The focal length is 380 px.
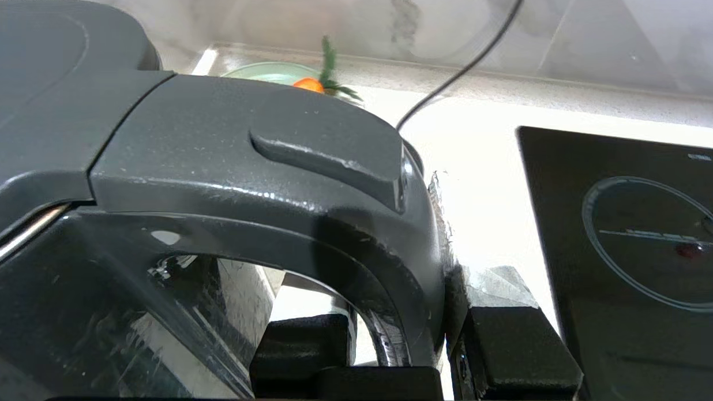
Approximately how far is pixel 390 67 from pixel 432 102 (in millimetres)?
86

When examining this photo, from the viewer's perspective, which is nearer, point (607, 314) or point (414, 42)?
point (607, 314)

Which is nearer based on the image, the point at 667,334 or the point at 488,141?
the point at 667,334

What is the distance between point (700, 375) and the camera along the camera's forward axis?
36.1cm

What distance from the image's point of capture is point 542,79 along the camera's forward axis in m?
0.577

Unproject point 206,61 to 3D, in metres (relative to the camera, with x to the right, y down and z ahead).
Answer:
(-0.224, -0.208, 0.564)

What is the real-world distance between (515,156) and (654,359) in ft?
0.938

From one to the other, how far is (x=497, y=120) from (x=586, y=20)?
0.168 meters

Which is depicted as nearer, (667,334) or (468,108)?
(667,334)

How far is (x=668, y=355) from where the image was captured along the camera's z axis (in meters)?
0.371

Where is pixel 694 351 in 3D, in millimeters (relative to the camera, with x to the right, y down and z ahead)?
(346, 155, 375)

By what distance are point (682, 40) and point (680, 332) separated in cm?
39.3

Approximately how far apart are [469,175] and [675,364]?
0.294 m

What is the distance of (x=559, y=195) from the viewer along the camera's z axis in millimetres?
491

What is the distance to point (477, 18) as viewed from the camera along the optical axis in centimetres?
51.0

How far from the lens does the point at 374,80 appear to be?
577 mm

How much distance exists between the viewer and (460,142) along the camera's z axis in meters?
0.542

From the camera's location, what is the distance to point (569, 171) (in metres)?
0.518

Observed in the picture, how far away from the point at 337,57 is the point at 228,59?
171mm

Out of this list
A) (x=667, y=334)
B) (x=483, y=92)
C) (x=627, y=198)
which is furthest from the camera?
(x=483, y=92)

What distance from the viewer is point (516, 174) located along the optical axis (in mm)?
511

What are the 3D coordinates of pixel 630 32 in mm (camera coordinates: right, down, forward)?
(372, -229, 507)

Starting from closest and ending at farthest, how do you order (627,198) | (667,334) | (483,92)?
(667,334) < (627,198) < (483,92)
